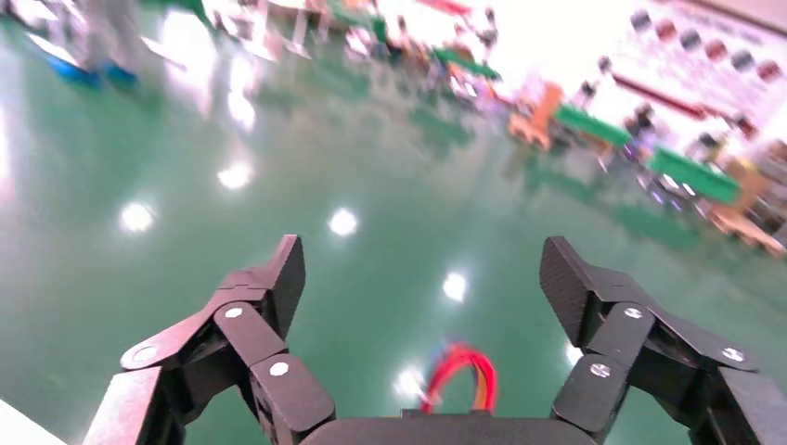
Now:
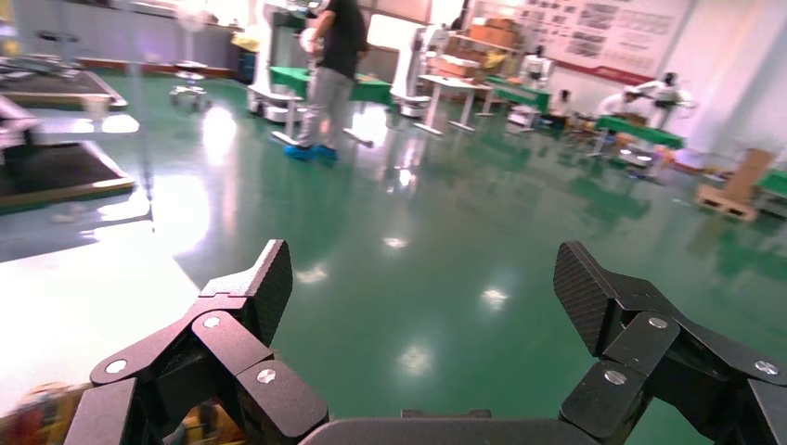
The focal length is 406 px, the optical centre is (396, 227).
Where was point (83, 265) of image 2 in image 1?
out of view
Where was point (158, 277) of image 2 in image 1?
out of view
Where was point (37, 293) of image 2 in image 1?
out of view
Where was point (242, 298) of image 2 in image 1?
on the gripper
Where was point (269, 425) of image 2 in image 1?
on the gripper
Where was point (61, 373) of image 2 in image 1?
out of view
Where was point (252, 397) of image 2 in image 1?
on the gripper
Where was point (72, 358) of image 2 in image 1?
out of view
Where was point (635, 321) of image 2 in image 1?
on the gripper
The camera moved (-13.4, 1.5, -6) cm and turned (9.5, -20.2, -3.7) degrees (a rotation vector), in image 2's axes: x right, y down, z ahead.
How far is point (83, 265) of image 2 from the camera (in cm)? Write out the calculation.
In image 1: out of view, so can't triangulate
Estimated depth ≈ 95.5 cm
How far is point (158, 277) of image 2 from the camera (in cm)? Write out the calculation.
In image 1: out of view, so can't triangulate
Estimated depth ≈ 97.8 cm
